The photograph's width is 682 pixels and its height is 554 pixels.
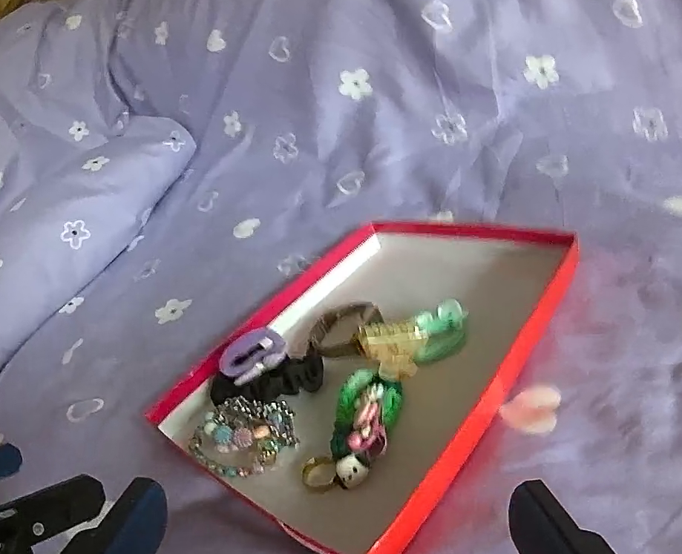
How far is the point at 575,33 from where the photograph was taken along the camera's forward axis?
1.471 ft

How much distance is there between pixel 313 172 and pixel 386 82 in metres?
0.157

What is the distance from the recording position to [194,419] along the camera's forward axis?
314 millimetres

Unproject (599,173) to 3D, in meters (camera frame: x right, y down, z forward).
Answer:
(0.258, -0.115, 0.402)

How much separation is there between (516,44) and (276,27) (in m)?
0.335

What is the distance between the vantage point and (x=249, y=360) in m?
0.315

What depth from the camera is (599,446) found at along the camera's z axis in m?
0.192

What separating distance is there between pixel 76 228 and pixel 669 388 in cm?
71.7

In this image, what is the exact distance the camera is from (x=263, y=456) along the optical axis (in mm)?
260

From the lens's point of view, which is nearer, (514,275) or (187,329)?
(514,275)

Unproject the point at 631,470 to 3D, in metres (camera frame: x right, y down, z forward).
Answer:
(0.141, 0.086, 0.171)

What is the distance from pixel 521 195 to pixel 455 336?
206 mm

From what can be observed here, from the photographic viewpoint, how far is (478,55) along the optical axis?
0.497 m

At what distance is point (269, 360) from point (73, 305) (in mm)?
436

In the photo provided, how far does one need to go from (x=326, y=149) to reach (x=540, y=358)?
0.438 m

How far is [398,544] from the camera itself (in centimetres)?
17.3

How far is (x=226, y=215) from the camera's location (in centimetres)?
62.7

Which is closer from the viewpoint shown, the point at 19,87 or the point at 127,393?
the point at 127,393

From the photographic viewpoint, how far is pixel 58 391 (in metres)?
0.401

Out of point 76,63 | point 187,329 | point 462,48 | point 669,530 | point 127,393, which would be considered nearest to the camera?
point 669,530

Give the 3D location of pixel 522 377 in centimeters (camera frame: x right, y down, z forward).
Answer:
(10.9, 5.7, 25.3)

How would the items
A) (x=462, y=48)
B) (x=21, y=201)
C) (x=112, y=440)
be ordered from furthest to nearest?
(x=21, y=201), (x=462, y=48), (x=112, y=440)
